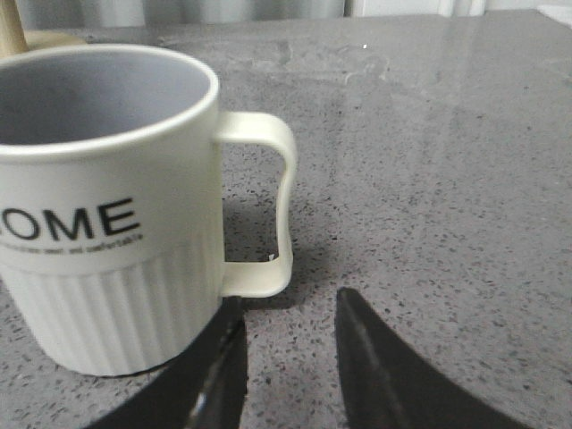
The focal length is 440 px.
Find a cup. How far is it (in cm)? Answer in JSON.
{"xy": [116, 273], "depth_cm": 13.0}
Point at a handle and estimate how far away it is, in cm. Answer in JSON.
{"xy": [247, 279], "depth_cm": 18.3}
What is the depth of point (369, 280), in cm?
20.3
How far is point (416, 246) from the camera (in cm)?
22.3
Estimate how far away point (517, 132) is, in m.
0.330
